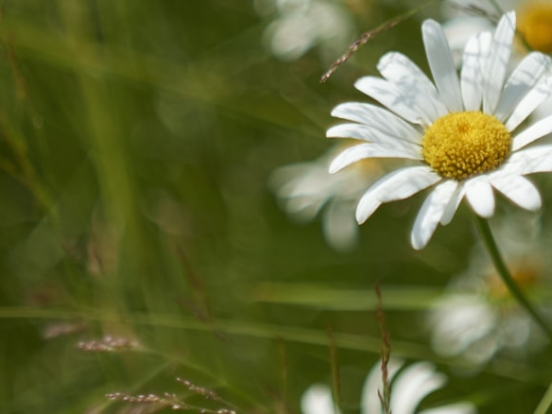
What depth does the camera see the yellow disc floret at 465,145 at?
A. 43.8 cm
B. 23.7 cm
B.
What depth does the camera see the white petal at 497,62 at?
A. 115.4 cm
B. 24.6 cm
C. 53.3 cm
B.
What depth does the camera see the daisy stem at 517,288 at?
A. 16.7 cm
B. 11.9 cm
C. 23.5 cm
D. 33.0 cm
C.
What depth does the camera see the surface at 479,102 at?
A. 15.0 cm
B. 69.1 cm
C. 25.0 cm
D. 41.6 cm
C.
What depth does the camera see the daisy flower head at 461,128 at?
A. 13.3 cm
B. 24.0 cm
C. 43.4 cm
B.
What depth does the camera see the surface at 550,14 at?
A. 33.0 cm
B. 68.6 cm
A.
